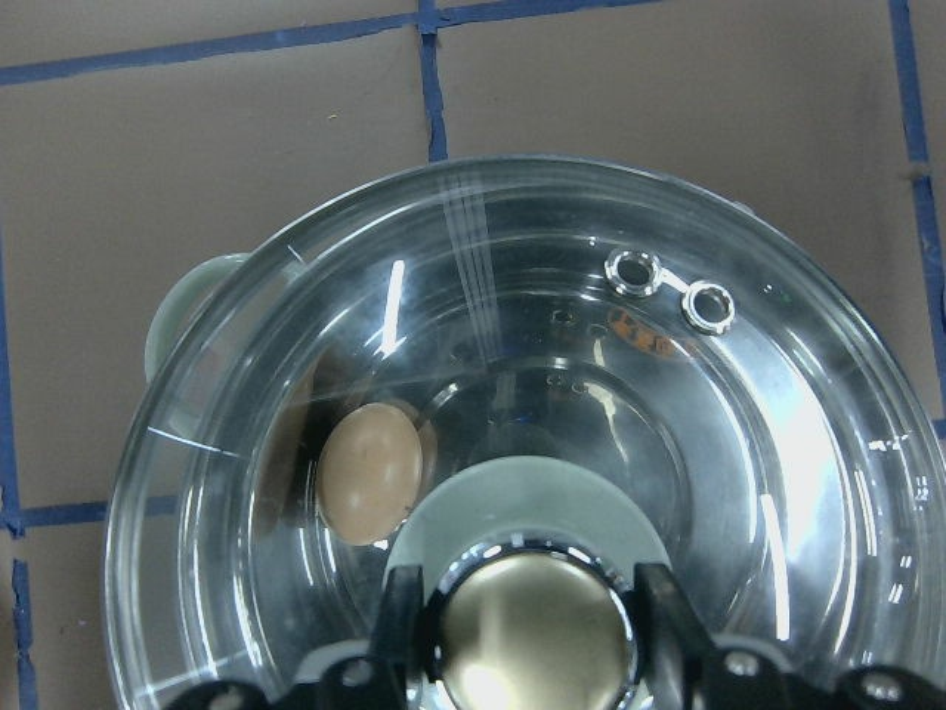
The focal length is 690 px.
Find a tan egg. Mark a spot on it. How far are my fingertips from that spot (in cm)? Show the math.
Where the fingertips would meet: at (526, 602), depth ~ 16.0 cm
Tan egg: at (373, 459), depth ~ 26.7 cm
Ahead = object depth - fingertip depth = 26.7 - 16.0 = 10.7 cm
Right of the fingertips ~ -5.2 cm
Down from the fingertips ~ -1.7 cm
Distance = sqrt(ahead**2 + right**2 + down**2) = sqrt(10.7**2 + (-5.2)**2 + (-1.7)**2) = 12.0 cm
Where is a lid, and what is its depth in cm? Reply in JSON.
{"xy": [602, 318], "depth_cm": 24.4}
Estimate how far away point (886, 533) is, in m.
0.204
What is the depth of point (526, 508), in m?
0.161
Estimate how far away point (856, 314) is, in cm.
19.9
